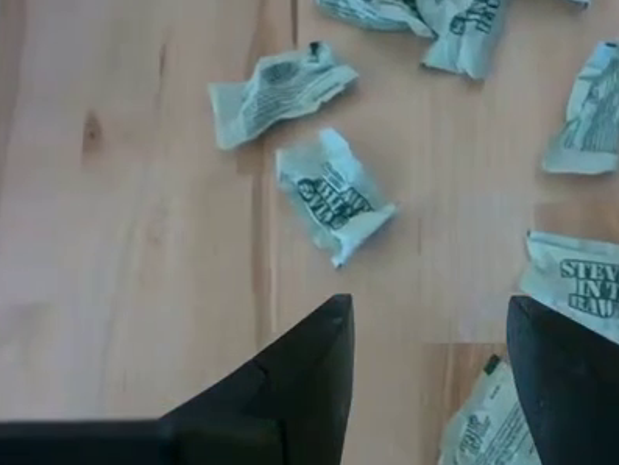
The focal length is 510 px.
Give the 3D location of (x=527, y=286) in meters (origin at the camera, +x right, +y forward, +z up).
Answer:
(0.074, 0.162, -0.018)

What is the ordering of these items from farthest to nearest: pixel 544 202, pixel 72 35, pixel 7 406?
1. pixel 72 35
2. pixel 7 406
3. pixel 544 202

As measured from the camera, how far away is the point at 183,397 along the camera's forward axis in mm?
188

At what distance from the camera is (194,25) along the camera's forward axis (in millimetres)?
215

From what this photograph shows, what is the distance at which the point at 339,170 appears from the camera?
0.180 meters

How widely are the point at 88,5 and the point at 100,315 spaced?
13.1cm

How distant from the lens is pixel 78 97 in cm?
22.0

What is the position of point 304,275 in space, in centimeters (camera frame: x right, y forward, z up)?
(-0.1, 18.5, -1.5)

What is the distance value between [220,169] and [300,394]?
146 mm

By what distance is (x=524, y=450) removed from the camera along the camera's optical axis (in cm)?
15.5

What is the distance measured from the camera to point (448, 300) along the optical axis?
0.171 m

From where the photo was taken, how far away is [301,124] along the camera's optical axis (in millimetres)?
195

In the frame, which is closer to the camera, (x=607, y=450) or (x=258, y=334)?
(x=607, y=450)

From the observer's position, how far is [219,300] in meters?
0.191

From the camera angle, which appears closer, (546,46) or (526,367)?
(526,367)

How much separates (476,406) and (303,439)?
11.6cm

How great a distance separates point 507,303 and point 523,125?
0.065 m

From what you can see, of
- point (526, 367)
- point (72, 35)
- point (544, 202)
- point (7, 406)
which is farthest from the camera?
point (72, 35)

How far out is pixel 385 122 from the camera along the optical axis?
18.8cm

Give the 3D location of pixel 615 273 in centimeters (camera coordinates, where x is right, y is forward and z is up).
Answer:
(10.0, 15.3, -1.4)

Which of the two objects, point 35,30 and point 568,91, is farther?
point 35,30

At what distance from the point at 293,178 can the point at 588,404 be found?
134 mm

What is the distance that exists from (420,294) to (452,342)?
2.0 cm
